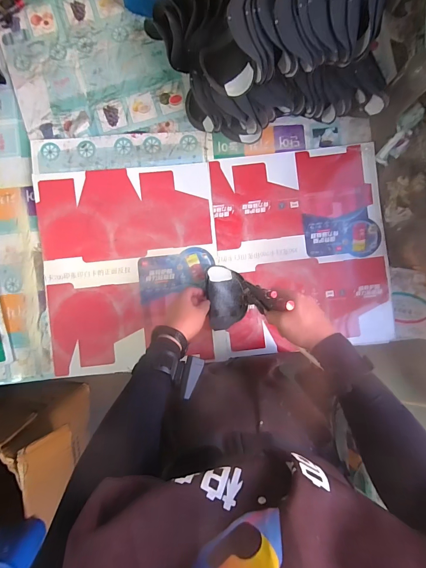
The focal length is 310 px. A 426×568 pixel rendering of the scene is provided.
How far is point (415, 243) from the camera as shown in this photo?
66.4 cm

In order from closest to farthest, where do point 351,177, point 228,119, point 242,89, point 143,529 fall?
1. point 143,529
2. point 242,89
3. point 228,119
4. point 351,177

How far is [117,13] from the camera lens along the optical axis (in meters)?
0.75

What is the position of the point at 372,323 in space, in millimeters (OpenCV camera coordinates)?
(377, 94, 731)

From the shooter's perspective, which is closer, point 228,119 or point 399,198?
point 228,119

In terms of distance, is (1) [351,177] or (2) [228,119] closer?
(2) [228,119]

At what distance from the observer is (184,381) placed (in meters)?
0.49

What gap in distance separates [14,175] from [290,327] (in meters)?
0.71

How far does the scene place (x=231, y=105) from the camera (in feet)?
2.11

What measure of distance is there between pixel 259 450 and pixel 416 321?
1.863 ft

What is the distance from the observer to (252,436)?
389 millimetres

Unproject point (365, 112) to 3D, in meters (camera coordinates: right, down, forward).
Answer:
(0.351, -0.396, 0.710)

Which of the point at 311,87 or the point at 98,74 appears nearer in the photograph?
the point at 311,87

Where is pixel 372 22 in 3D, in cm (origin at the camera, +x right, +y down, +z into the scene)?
(29.1, -47.8, 56.4)

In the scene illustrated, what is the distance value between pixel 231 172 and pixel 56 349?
580mm

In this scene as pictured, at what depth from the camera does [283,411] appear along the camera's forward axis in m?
0.45

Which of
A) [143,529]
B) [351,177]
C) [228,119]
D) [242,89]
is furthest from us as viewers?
[351,177]

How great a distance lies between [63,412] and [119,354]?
2.253ft

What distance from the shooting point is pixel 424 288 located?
72.8 cm

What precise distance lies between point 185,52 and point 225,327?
1.947 feet

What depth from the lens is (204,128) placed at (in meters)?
0.72

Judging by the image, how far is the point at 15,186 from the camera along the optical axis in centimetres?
71.9

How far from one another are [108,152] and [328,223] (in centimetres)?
54.5
